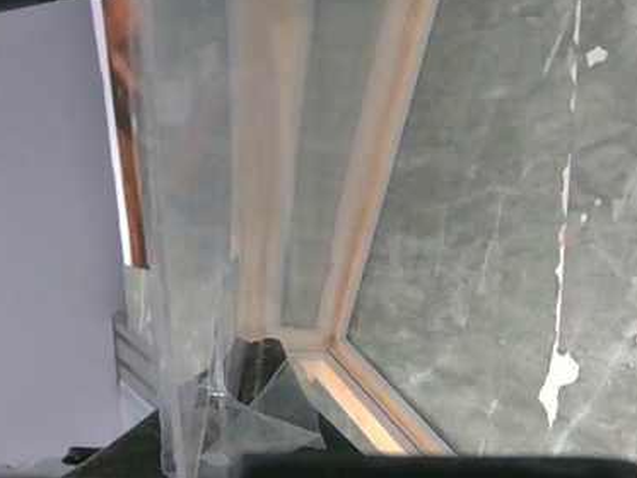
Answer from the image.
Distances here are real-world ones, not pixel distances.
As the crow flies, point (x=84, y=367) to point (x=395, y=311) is 18.3in.
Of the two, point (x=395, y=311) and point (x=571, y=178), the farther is point (x=395, y=311).
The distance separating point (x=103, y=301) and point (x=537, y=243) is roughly 21.1in.
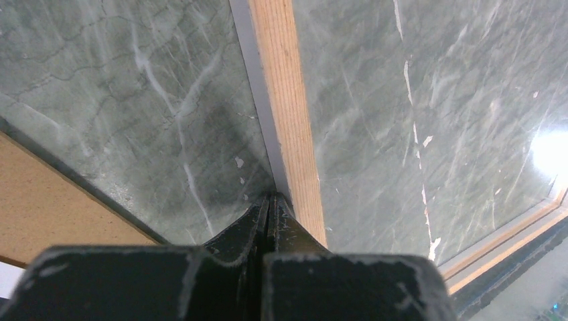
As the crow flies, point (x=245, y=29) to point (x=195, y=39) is 0.7in.
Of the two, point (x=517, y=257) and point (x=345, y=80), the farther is point (x=517, y=257).
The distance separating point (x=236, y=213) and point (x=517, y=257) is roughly 16.6in.
